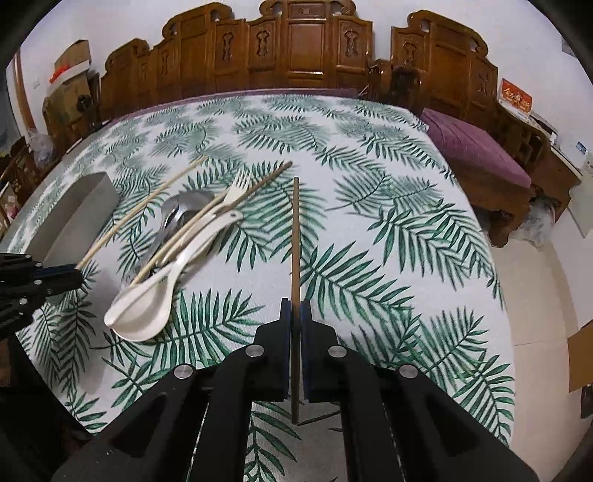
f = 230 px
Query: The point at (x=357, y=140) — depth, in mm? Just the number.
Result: 358
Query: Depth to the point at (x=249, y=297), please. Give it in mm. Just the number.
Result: 187
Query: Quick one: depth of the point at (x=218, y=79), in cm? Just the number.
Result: 103.2
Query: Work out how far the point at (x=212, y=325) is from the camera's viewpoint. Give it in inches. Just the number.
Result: 6.8
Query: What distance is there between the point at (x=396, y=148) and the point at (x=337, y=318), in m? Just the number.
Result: 0.327
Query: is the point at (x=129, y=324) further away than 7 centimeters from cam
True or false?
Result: true
